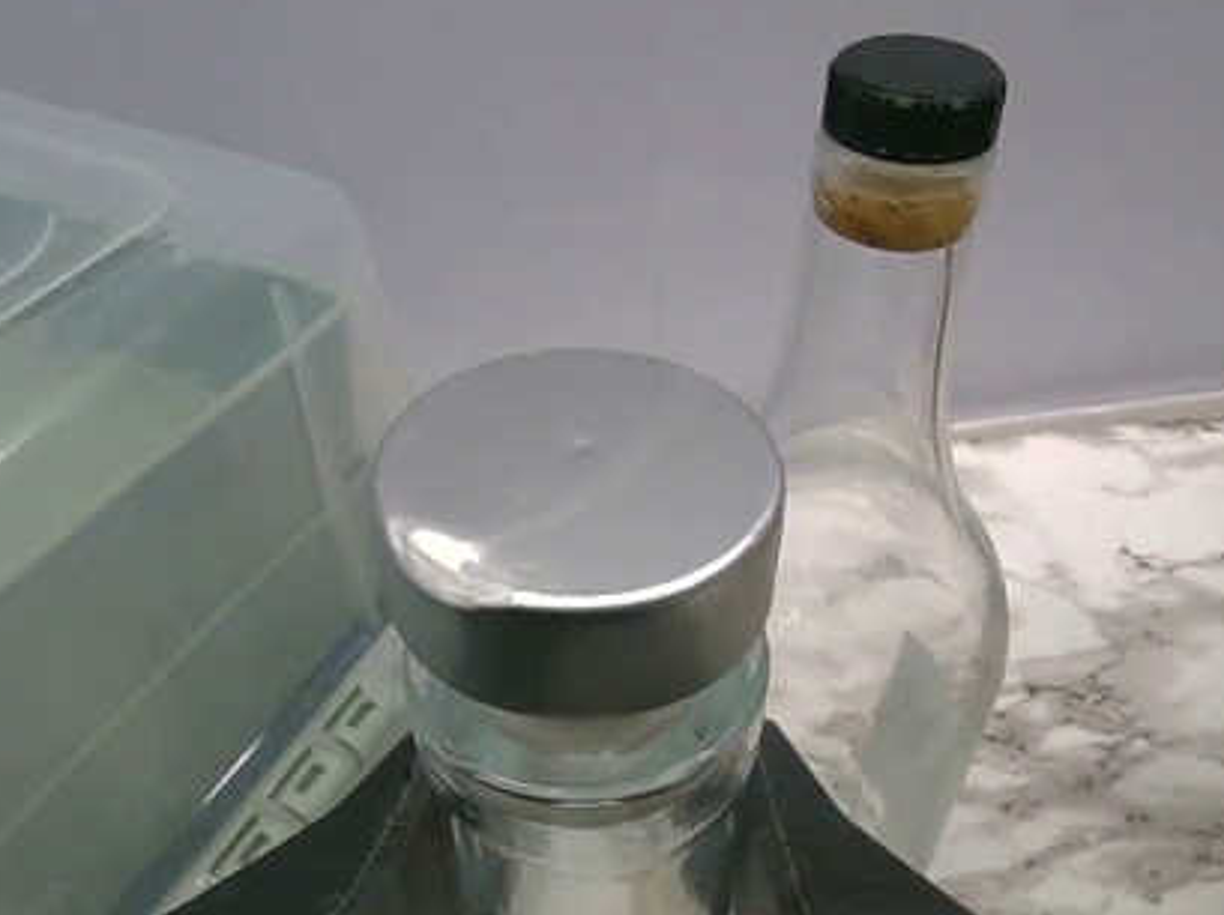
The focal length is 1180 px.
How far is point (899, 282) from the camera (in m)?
0.202
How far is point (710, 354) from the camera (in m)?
0.499
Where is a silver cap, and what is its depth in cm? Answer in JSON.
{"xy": [576, 500], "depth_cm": 9.0}
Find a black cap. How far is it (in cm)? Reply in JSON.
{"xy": [908, 97], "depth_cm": 17.8}
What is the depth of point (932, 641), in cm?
25.5
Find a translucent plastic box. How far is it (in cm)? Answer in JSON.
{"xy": [43, 390], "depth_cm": 19.8}
